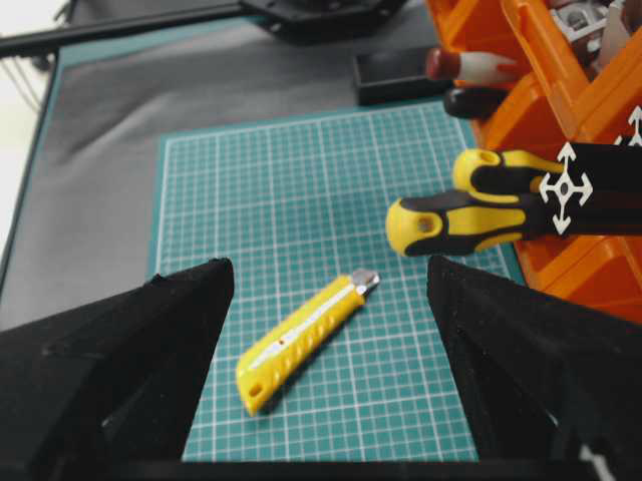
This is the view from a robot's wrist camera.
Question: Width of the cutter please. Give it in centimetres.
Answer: ~3.3 cm.

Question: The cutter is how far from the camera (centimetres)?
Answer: ~46.0 cm.

